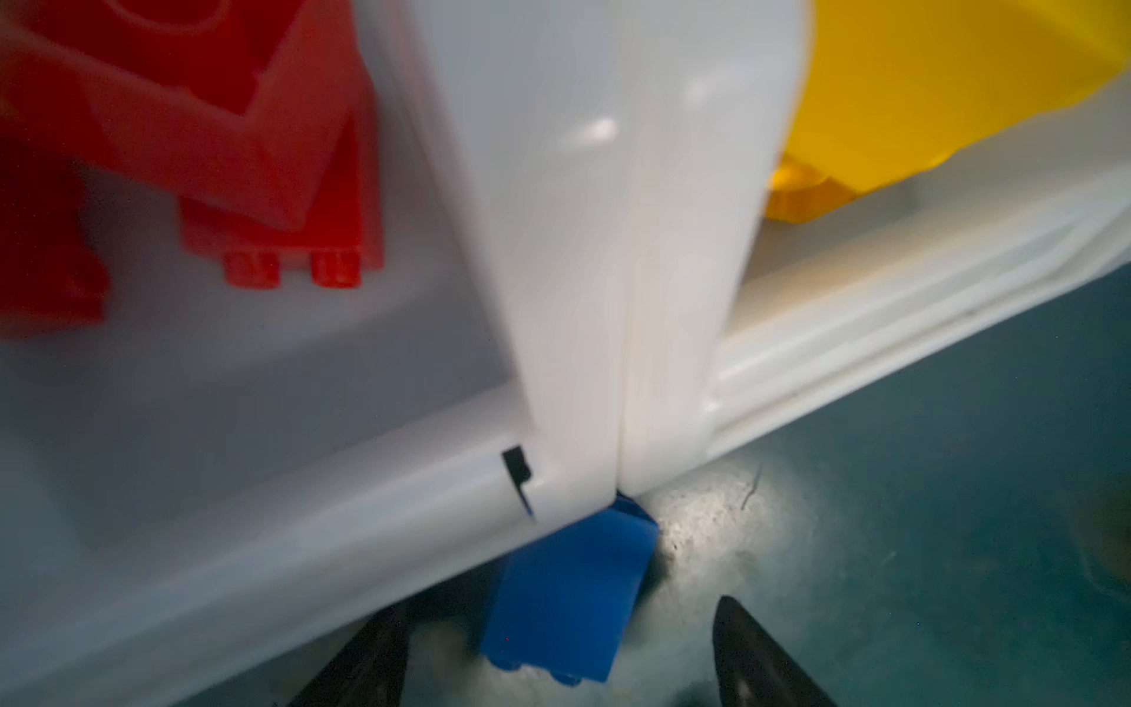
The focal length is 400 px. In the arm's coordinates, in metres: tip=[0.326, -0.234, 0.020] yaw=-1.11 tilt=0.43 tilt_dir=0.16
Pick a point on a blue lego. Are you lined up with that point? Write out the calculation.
Blue lego: at (567, 587)
Spot straight below the gripper: (554, 616)
Error right in the picture: about 0.002 m
Error up in the picture: about 0.008 m
Picture right, in the arm's axes = (cos(yaw), sin(yaw)) = (cos(-1.11), sin(-1.11)) = (0.445, -0.896)
Picture up, in the arm's axes = (-sin(yaw), cos(yaw)) = (0.896, 0.445)
Move = error right * picture right + error up * picture up = 0.002 * (0.445, -0.896) + 0.008 * (0.896, 0.445) = (0.008, 0.002) m
Goal = tip + move = (0.326, -0.234) + (0.008, 0.002) = (0.334, -0.232) m
Length of the move = sqrt(0.008^2 + 0.002^2) = 0.008 m
Lined up (within 0.02 m)? 0.008 < 0.02, so yes
